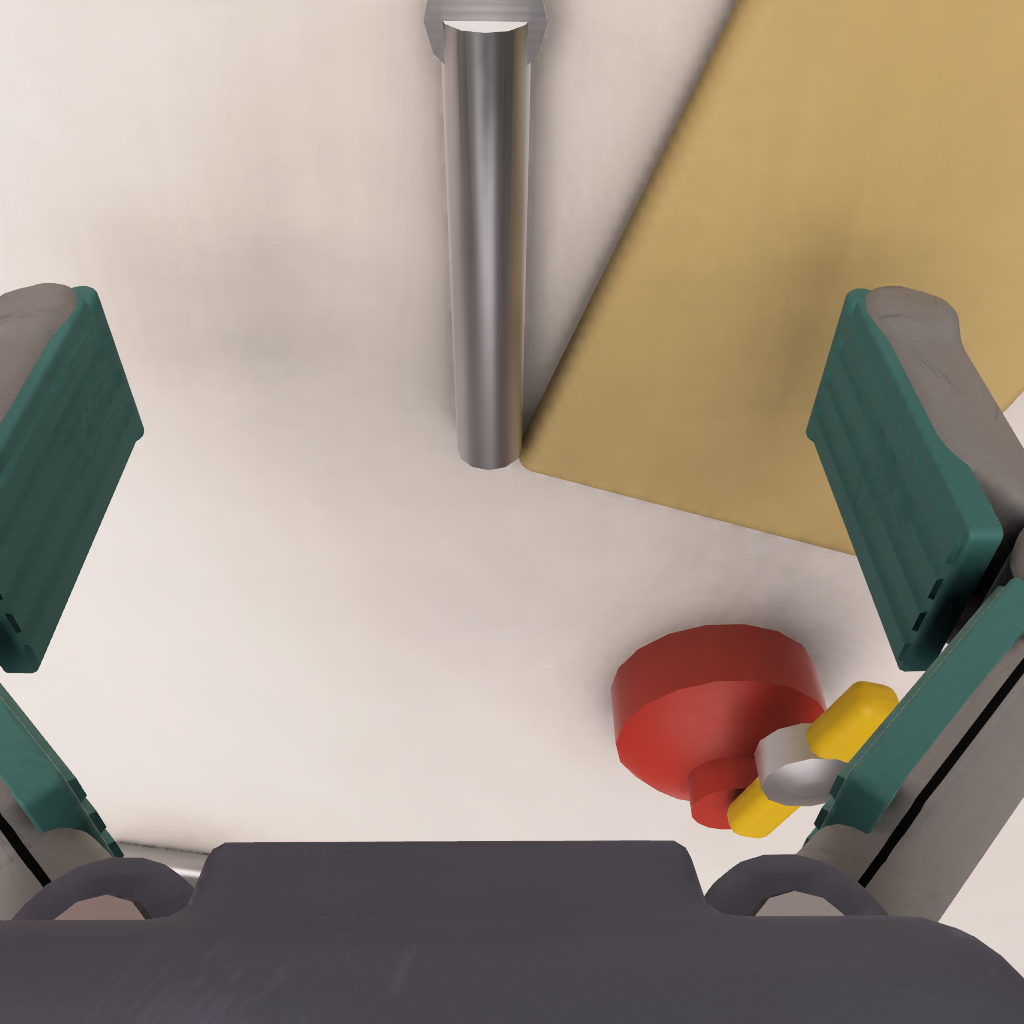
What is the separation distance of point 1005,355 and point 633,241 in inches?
2.69

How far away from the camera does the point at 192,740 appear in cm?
26.6

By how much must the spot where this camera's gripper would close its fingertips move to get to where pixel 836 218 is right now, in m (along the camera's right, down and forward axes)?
(0.054, -0.023, 0.012)

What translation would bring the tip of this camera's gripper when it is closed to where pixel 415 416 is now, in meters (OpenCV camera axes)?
(-0.013, 0.003, 0.050)

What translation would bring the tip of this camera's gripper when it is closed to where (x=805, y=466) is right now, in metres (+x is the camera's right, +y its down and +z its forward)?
(0.060, 0.013, 0.049)

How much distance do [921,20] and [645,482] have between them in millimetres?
88

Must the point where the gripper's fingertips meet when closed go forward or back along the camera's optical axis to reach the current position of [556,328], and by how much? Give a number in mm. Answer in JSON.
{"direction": "forward", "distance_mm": 36}

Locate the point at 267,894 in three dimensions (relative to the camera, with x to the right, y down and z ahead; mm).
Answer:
(-15, 24, 61)

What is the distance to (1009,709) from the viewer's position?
86 millimetres

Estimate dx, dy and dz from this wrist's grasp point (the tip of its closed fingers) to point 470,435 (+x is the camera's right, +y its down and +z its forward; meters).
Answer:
(-0.002, 0.008, 0.039)

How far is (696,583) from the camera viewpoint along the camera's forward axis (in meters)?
0.220

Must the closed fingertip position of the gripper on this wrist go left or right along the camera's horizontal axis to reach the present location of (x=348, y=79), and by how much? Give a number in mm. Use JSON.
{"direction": "left", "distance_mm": 18}

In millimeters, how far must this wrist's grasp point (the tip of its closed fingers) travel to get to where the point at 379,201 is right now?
37

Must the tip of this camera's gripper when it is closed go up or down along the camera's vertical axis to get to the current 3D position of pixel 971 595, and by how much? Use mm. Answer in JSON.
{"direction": "down", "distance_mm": 30}

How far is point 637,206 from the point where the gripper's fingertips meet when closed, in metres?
0.038

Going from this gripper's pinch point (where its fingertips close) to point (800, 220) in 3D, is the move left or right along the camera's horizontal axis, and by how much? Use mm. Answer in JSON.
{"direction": "right", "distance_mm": 49}

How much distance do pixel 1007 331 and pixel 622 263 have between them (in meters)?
0.066

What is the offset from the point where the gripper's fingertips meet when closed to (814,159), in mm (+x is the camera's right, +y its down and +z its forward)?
(49, -29, 5)

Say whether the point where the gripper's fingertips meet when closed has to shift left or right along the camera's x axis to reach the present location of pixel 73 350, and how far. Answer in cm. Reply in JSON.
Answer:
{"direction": "left", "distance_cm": 4.8}

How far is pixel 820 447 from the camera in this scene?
5.34 inches
